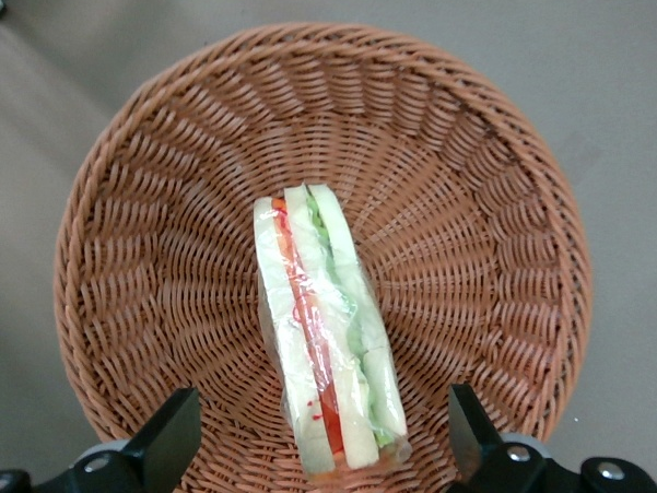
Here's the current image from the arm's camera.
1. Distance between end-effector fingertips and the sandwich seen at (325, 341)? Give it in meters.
about 0.026 meters
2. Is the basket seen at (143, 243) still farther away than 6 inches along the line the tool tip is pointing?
nope
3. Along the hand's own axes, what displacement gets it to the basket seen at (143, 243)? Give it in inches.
4.7 inches to the left / 1.2 inches up / 4.4 inches forward
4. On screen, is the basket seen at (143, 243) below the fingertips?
nope
